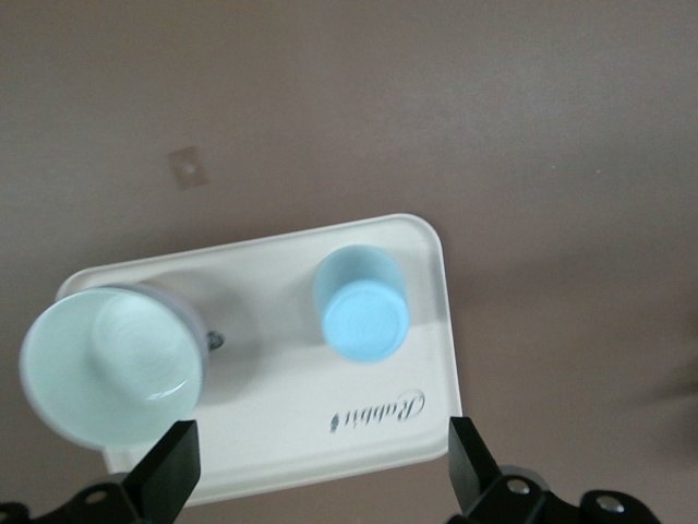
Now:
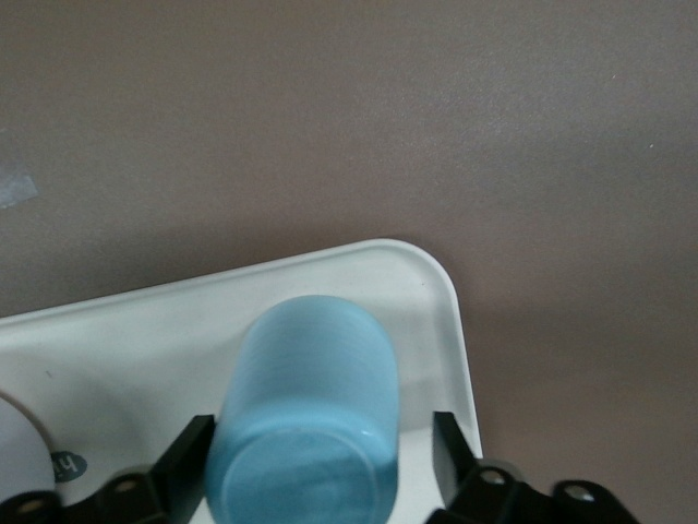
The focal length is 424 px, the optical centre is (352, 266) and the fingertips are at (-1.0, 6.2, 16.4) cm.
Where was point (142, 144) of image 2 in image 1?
[272, 156]
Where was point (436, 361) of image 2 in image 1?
[428, 285]
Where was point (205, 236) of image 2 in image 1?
[301, 209]
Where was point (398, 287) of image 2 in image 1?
[408, 242]
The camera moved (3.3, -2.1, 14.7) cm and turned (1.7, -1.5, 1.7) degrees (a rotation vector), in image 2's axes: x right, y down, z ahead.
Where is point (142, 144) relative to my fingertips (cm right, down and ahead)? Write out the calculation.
In image 1: (272, 156)
Lens distortion: small
Without the rotation = (272, 156) rotated by (-1.7, 1.5, -1.7) degrees = (281, 172)
Disparity in x = 281 - 142 = 139 px
Pixels from centre = 281 - 352 = -71 px
Depth = (focal length * move right - pixels from centre * move ahead) / disparity = (424 * 3.3 - (-71) * 14.7) / 139 = (1399.2 - (-1043.7)) / 139 = 2442.9 / 139 = 17.6 cm
Right of the camera = (x - centre x) * depth / focal length = (142 - 352) * 17.6 / 424 = -8.7 cm
Down from the camera = (y - centre y) * depth / focal length = (144 - 266) * 17.6 / 424 = -5.1 cm
From the fingertips = (right, down, depth) - fingertips = (-8.7, -5.1, 17.6) - (-1.0, 6.2, 16.4) = (-7.7, -11.3, 1.2) cm
Would closing now pinch that exact spot? no
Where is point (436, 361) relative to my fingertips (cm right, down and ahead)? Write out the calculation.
In image 1: (428, 285)
Lens distortion: small
Without the rotation = (428, 285) rotated by (-1.7, 1.5, -1.7) degrees = (440, 295)
Disparity in y = 295 - 361 = -66 px
Pixels from centre = 295 - 266 = 29 px
Depth = (focal length * move down - pixels from centre * move ahead) / disparity = (424 * (-2.1) - 29 * 14.7) / (-66) = (-890.4 - 426.3) / (-66) = -1316.7 / (-66) = 19.9 cm
Right of the camera = (x - centre x) * depth / focal length = (436 - 352) * 19.9 / 424 = 3.9 cm
Down from the camera = (y - centre y) * depth / focal length = (361 - 266) * 19.9 / 424 = 4.5 cm
From the fingertips = (right, down, depth) - fingertips = (3.9, 4.5, 19.9) - (-1.0, 6.2, 16.4) = (4.9, -1.7, 3.5) cm
Would closing now pinch that exact spot? no
